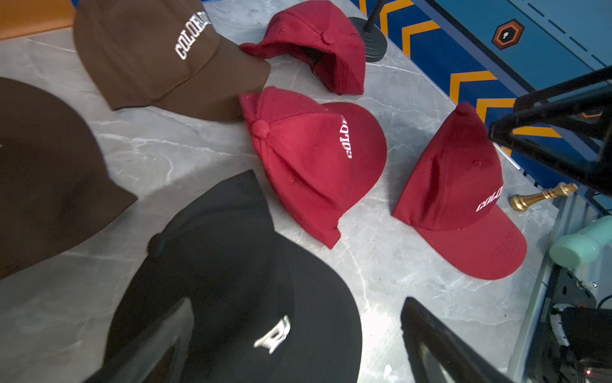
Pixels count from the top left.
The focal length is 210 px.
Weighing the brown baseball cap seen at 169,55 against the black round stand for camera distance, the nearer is the brown baseball cap.
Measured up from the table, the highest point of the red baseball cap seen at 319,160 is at 11.0 cm.
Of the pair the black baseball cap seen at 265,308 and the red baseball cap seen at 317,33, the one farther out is the red baseball cap.
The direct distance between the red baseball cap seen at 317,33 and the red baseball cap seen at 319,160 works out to 16.4 cm.
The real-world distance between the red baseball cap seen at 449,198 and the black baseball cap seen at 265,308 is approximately 26.3 cm.
